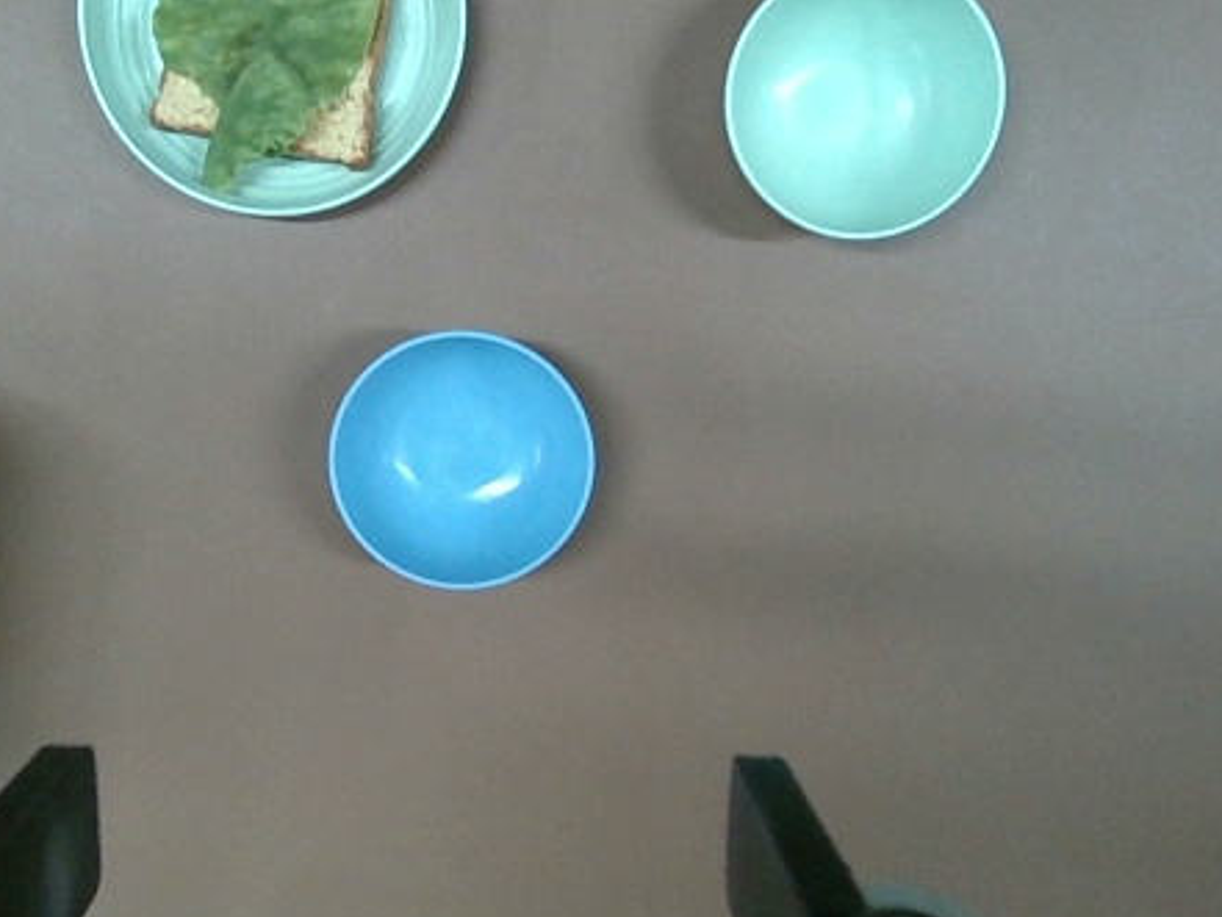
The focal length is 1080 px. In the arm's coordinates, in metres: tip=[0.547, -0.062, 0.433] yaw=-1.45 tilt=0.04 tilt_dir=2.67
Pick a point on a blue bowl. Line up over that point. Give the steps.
Blue bowl: pixel (464, 450)
Spot straight below the gripper: (480, 429)
Gap right in the picture: about -0.010 m
Gap up in the picture: about -0.012 m
Picture right, in the arm's axes = (cos(yaw), sin(yaw)) = (cos(-1.45), sin(-1.45)) = (0.121, -0.993)
Picture up, in the arm's axes = (-sin(yaw), cos(yaw)) = (0.993, 0.121)
Move = gap right * picture right + gap up * picture up = -0.010 * (0.121, -0.993) + (-0.012) * (0.993, 0.121) = (-0.013, 0.008) m
Target = tip + move = (0.547, -0.062) + (-0.013, 0.008) = (0.534, -0.054) m
Length of the move = sqrt((-0.013)^2 + 0.008^2) = 0.015 m
Lined up to begin with (within 0.02 m)? 0.015 < 0.02, so yes
